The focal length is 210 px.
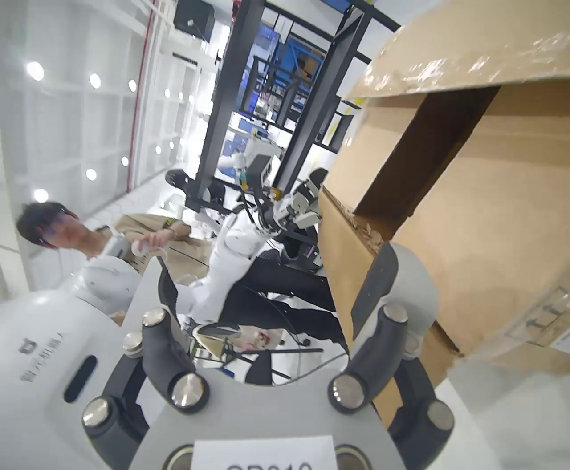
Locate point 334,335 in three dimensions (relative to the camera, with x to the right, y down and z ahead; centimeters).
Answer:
(28.9, 52.7, 109.8)

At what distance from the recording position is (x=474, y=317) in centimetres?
11.5

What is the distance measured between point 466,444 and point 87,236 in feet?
3.950

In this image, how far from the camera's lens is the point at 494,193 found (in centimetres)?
12.0

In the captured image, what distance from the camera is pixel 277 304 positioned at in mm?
1020

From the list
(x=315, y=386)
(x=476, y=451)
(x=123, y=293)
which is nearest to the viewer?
(x=315, y=386)

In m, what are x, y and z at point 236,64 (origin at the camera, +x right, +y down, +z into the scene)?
(-0.143, -0.586, 0.716)

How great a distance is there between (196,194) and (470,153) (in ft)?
2.682

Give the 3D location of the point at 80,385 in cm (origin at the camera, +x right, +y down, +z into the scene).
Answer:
(-27.6, 21.2, 28.2)

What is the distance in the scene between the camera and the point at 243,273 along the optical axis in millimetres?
603

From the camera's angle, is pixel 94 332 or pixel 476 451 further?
pixel 94 332

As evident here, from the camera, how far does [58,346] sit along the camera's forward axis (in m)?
0.286

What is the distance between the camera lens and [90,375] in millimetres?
299

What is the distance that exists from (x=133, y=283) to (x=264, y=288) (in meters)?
0.582

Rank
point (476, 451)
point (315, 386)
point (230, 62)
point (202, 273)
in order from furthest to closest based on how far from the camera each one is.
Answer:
point (202, 273) → point (230, 62) → point (476, 451) → point (315, 386)

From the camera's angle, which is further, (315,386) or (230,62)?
(230,62)

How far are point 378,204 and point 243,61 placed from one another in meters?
0.862

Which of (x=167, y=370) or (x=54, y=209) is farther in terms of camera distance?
(x=54, y=209)

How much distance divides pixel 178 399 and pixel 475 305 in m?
0.151

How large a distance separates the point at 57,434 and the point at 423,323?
416 millimetres

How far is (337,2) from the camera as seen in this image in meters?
2.714

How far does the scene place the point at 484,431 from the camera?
0.189 meters

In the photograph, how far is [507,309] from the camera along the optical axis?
0.100 m
